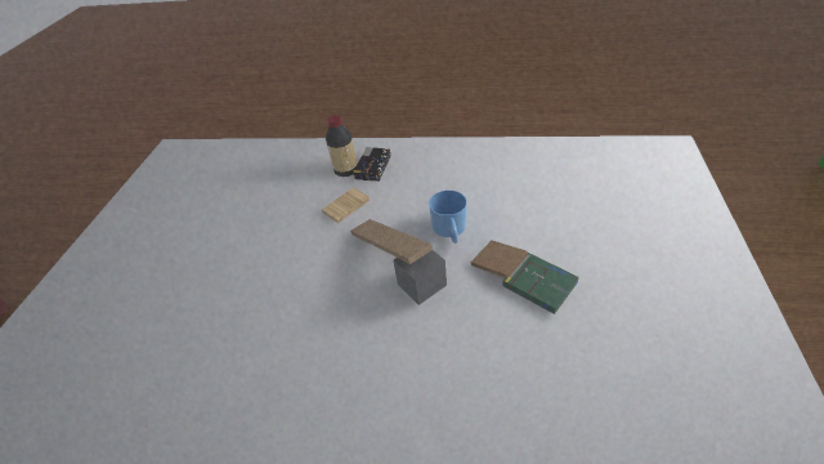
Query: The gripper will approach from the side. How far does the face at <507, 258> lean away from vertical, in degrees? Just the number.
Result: 78
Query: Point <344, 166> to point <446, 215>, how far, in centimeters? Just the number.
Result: 32.0
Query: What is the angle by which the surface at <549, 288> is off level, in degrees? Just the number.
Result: 0
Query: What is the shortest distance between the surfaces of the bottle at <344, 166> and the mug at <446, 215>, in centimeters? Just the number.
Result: 25.4
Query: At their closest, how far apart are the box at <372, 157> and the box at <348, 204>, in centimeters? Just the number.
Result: 4.0
